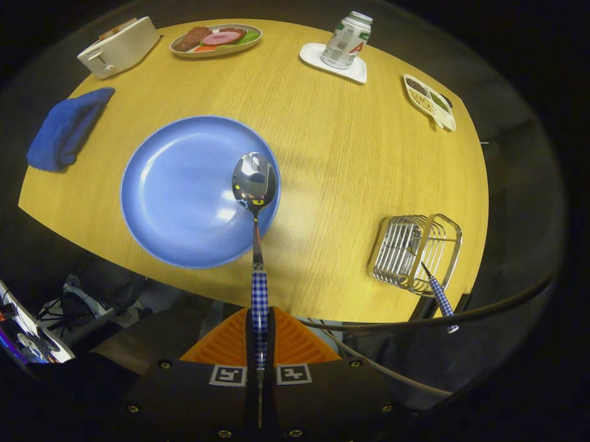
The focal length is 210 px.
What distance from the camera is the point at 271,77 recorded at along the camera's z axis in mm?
269

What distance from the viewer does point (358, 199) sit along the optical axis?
0.930ft

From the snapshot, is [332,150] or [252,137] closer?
[252,137]

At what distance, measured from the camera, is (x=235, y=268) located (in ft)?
0.821

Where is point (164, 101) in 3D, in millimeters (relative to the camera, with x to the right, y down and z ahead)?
(-202, -235, 236)

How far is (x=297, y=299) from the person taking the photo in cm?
26.4

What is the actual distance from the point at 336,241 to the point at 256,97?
27.4cm

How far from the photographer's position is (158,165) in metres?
0.223

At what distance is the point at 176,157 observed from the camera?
0.230 metres

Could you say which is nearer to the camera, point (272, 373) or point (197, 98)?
point (272, 373)

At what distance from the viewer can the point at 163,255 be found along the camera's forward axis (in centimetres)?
20.8

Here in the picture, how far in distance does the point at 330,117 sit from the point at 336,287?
0.289m

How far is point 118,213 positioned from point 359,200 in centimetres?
35.1

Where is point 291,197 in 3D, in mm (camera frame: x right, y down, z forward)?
(-4, -35, 267)

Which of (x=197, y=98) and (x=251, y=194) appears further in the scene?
(x=197, y=98)

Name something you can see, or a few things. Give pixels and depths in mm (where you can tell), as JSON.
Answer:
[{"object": "plate", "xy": [181, 191], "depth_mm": 234}, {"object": "spoon", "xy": [254, 184], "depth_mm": 190}, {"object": "fork", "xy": [441, 297]}, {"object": "holder", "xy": [415, 252]}]

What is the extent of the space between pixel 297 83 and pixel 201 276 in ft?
1.231

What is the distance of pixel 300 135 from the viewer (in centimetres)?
27.2
